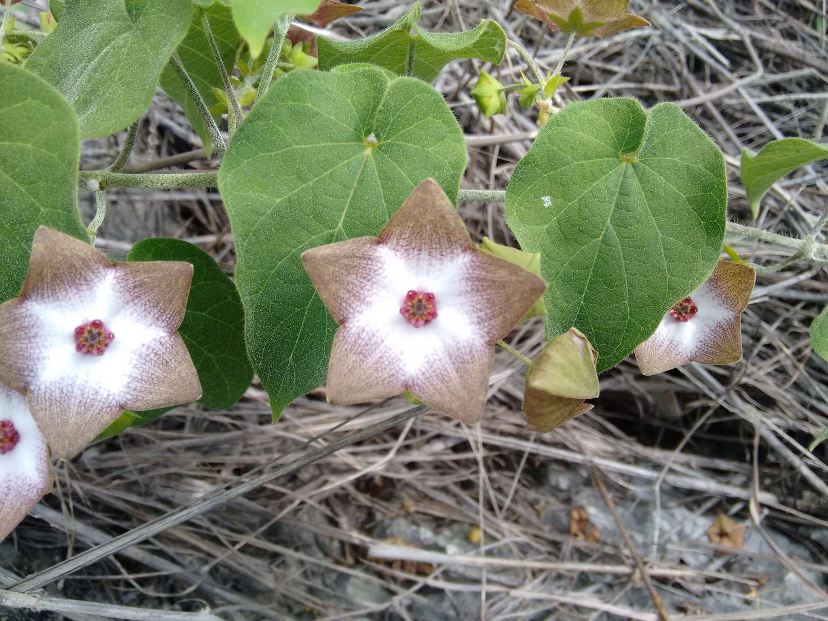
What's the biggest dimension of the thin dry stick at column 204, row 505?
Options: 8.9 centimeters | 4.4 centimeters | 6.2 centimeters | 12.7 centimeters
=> 12.7 centimeters
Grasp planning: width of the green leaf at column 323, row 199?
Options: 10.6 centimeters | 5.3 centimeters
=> 5.3 centimeters
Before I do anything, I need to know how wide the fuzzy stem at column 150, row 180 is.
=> 0.3 centimeters
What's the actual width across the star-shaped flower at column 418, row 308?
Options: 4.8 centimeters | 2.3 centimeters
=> 4.8 centimeters
